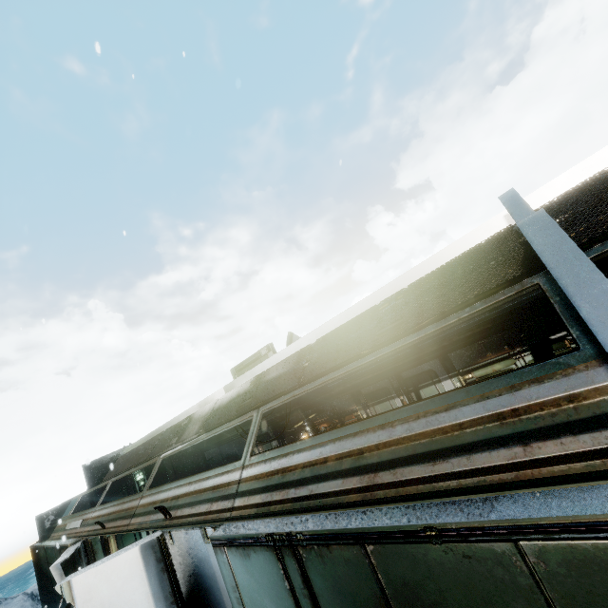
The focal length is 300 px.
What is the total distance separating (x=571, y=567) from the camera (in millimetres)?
1276

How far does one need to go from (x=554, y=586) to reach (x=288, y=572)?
185 centimetres

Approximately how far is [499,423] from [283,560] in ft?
6.47

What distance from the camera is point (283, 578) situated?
245 cm

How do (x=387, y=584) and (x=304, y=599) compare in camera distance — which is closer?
(x=387, y=584)

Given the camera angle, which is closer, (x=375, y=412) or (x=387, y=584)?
(x=387, y=584)

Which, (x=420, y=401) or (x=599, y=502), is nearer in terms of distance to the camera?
(x=599, y=502)

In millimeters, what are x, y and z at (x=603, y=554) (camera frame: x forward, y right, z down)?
(1208, 1191, 995)

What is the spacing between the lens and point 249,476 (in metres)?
3.50

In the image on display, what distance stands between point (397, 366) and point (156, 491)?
6.90 m

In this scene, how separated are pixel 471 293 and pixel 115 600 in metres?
5.87

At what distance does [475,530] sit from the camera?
59.1 inches

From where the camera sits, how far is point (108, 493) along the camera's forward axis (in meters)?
13.8

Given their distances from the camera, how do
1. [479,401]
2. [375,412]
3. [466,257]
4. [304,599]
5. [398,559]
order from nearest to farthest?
[398,559] → [479,401] → [304,599] → [466,257] → [375,412]

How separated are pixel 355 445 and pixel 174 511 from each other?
11.5 ft

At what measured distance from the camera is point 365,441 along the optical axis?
8.27 ft

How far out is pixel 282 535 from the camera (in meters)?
2.40

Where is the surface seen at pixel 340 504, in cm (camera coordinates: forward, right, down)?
(233, 28, 154)

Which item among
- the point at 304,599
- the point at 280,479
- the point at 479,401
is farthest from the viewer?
the point at 280,479

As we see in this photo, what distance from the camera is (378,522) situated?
1.88 metres

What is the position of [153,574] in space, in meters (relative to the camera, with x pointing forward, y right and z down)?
(3.96, -1.96, 3.52)

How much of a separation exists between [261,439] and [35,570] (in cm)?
929

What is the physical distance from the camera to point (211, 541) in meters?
3.10
